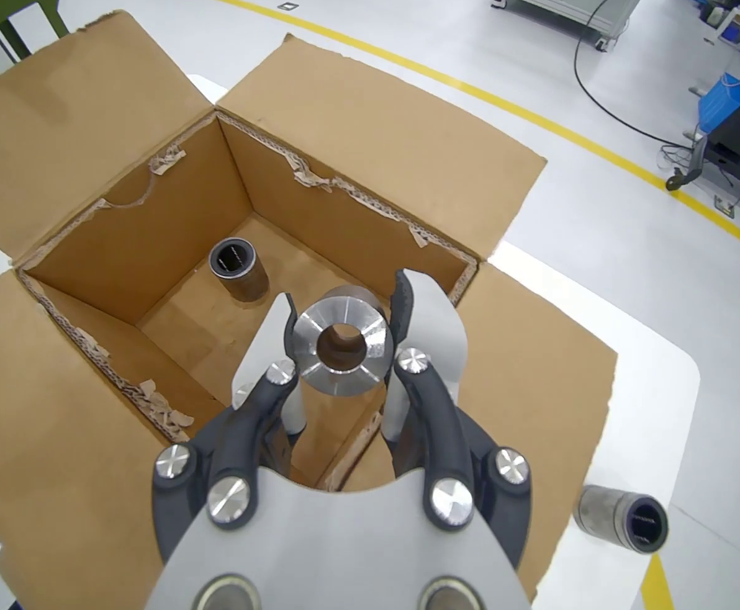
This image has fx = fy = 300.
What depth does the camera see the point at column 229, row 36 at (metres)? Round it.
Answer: 1.74 m
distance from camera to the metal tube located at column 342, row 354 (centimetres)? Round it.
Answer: 10 cm
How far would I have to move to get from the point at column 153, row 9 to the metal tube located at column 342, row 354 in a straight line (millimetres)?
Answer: 3281 mm
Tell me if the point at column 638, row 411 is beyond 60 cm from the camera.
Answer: no
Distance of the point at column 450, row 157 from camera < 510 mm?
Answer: yes
